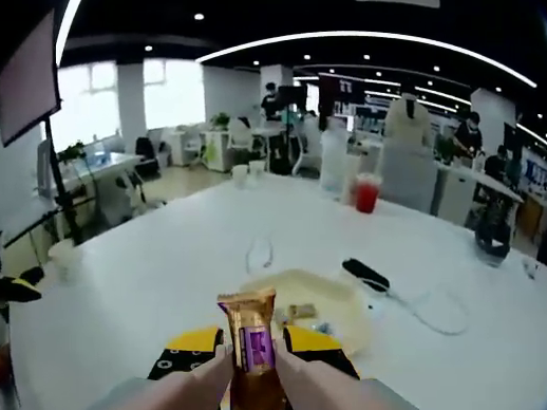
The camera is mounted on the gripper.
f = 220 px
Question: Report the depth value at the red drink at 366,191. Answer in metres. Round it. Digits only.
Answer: 0.70

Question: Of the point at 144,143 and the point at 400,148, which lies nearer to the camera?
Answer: point at 400,148

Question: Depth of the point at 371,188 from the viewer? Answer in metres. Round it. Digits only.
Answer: 0.69

